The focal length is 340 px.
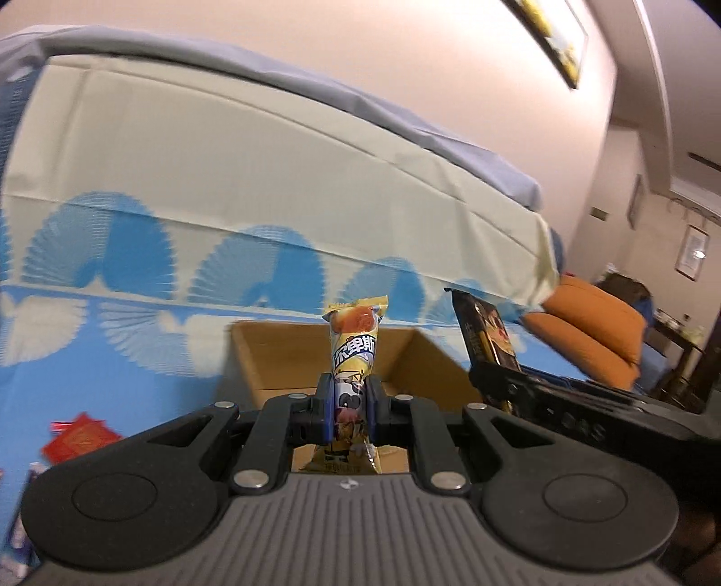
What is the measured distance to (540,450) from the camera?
64 millimetres

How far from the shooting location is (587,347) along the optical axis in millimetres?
1008

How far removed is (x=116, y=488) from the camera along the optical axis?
4.7 cm

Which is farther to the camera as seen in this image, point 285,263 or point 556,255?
point 556,255

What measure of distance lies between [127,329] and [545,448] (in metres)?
0.549

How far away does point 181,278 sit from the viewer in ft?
1.663

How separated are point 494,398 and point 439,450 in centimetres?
12.1

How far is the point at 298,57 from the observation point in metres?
0.604

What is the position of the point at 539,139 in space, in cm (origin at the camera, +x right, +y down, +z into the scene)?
(82.2, -70.8, 118.7)

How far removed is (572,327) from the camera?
112.0 centimetres

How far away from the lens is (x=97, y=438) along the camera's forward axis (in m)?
0.246

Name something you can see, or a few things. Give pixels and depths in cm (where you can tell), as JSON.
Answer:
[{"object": "blue cloth", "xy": [112, 351], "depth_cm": 39.1}, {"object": "red packet", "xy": [79, 438]}, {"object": "upright yellow snack", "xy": [353, 356], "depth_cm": 14.8}, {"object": "open cardboard box", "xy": [419, 356], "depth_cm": 49.5}]

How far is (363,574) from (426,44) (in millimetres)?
1068

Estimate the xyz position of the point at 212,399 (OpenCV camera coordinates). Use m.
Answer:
(-0.187, 0.131, 0.406)

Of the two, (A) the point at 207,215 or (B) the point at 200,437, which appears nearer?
(B) the point at 200,437

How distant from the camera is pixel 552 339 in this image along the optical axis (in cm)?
110.5

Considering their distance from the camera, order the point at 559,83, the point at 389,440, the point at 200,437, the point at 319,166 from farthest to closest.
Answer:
the point at 559,83 > the point at 319,166 > the point at 389,440 > the point at 200,437

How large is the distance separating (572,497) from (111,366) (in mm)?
497
